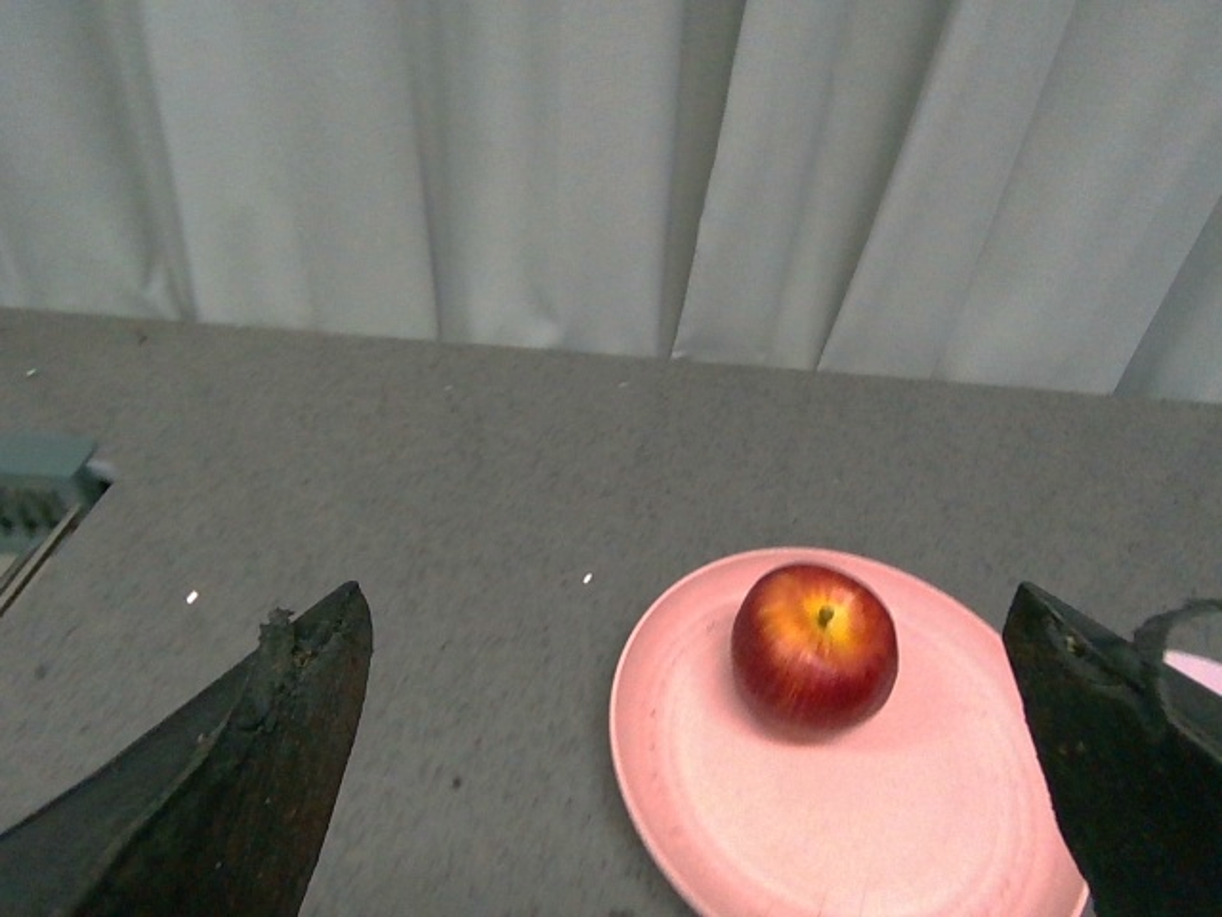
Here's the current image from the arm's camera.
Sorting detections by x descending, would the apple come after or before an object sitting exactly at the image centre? before
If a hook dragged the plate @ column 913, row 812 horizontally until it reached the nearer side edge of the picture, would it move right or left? right
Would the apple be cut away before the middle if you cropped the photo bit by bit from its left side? no
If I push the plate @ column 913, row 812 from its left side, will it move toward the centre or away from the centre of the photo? away from the centre
